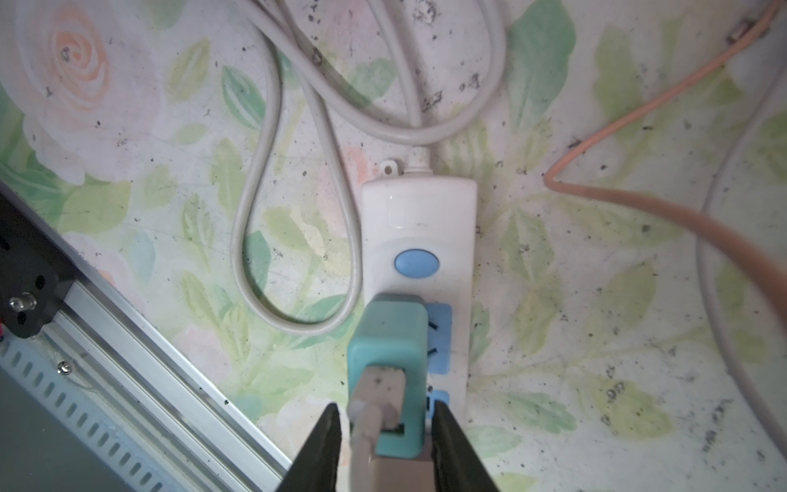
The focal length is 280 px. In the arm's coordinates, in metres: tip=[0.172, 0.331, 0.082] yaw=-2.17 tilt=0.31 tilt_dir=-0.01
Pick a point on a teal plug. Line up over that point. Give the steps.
Teal plug: pixel (389, 337)
Spot straight below the gripper: (403, 325)
Gap right in the picture: about 0.002 m
Gap up in the picture: about 0.028 m, ignoring height (the point only appears below the landing spot because of the viewpoint)
Picture right, in the arm's axes = (cos(yaw), sin(yaw)) = (cos(-2.17), sin(-2.17)) = (-0.564, -0.826)
Picture up, in the arm's axes = (-sin(yaw), cos(yaw)) = (0.826, -0.564)
Move = gap right * picture right + gap up * picture up = 0.002 * (-0.564, -0.826) + 0.028 * (0.826, -0.564) = (0.022, -0.017) m
Goal = tip + move = (0.172, 0.331) + (0.022, -0.017) = (0.194, 0.314) m
Distance to move = sqrt(0.022^2 + (-0.017)^2) = 0.028 m
Lined up before the move (within 0.02 m)? 0.028 >= 0.02, so no
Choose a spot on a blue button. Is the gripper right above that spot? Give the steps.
Blue button: pixel (416, 263)
Spot straight below the gripper: (403, 325)
Gap right in the picture: about 0.009 m
Gap up in the picture: about 0.042 m
Picture right, in the arm's axes = (cos(yaw), sin(yaw)) = (cos(-2.17), sin(-2.17)) = (-0.564, -0.826)
Picture up, in the arm's axes = (-sin(yaw), cos(yaw)) = (0.826, -0.564)
Move = gap right * picture right + gap up * picture up = 0.009 * (-0.564, -0.826) + 0.042 * (0.826, -0.564) = (0.030, -0.031) m
Goal = tip + move = (0.172, 0.331) + (0.030, -0.031) = (0.202, 0.300) m
Distance to move = sqrt(0.030^2 + (-0.031)^2) = 0.043 m
Lined up (within 0.02 m)? 0.043 >= 0.02, so no
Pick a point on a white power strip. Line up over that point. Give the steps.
White power strip: pixel (416, 209)
Spot straight below the gripper: (403, 325)
Gap right in the picture: about 0.008 m
Gap up in the picture: about 0.064 m
Picture right, in the arm's axes = (cos(yaw), sin(yaw)) = (cos(-2.17), sin(-2.17)) = (-0.564, -0.826)
Picture up, in the arm's axes = (-sin(yaw), cos(yaw)) = (0.826, -0.564)
Move = gap right * picture right + gap up * picture up = 0.008 * (-0.564, -0.826) + 0.064 * (0.826, -0.564) = (0.048, -0.043) m
Goal = tip + move = (0.172, 0.331) + (0.048, -0.043) = (0.220, 0.288) m
Distance to move = sqrt(0.048^2 + (-0.043)^2) = 0.064 m
Lined up before the move (within 0.02 m)? 0.064 >= 0.02, so no
